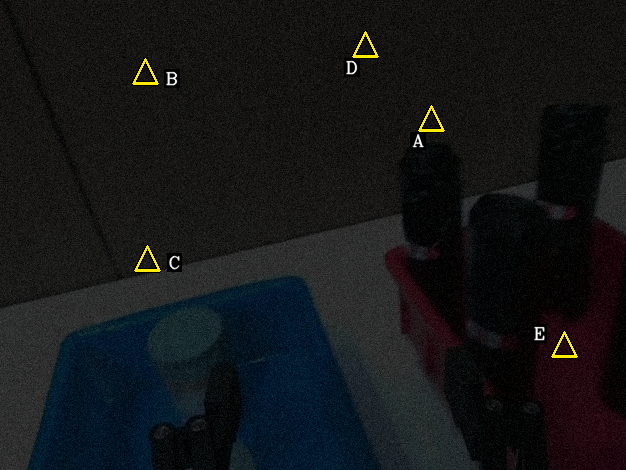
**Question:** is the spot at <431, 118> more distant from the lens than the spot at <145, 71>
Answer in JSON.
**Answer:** {"estimate": true}

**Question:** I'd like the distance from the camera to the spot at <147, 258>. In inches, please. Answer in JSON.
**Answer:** {"estimate_in": 20.8}

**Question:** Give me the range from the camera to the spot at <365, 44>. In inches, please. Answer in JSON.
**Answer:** {"estimate_in": 18.7}

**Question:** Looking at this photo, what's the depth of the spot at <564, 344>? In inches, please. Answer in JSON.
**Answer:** {"estimate_in": 14.9}

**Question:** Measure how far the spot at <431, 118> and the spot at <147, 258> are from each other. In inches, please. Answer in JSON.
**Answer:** {"estimate_in": 13.1}

